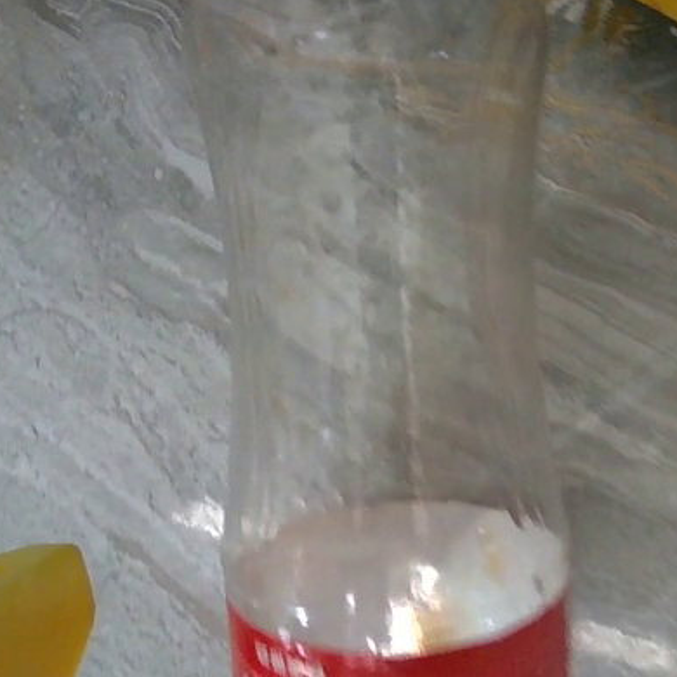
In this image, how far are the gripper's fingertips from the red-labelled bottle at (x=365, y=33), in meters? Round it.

The fingertips are 0.11 m from the red-labelled bottle at (x=365, y=33).

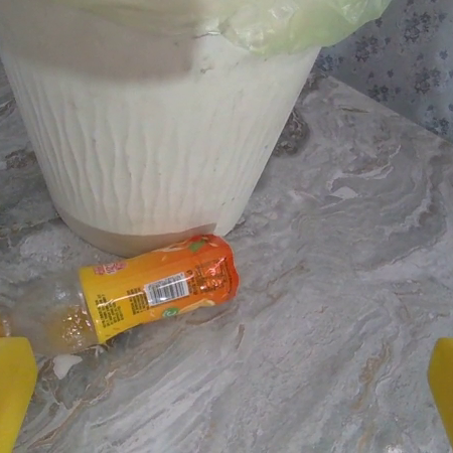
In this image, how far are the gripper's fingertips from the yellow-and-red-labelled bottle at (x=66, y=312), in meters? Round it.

The fingertips are 0.23 m from the yellow-and-red-labelled bottle at (x=66, y=312).

